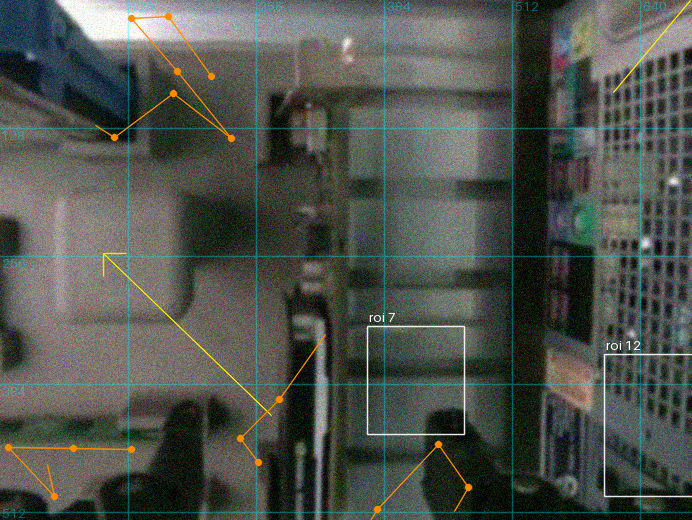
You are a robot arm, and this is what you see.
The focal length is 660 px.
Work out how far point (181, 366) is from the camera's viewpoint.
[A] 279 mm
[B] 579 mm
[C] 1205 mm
[A]

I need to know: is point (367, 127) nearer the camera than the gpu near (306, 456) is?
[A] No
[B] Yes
[A]

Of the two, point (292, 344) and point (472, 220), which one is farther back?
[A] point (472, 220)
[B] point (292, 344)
[A]

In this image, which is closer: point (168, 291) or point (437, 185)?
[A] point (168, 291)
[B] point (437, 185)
[A]

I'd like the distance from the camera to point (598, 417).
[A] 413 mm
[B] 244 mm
[B]

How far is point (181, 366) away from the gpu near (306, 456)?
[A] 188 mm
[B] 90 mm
[B]

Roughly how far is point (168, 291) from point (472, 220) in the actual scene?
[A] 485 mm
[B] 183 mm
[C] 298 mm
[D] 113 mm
[B]

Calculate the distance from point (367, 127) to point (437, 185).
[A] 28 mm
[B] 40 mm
[B]

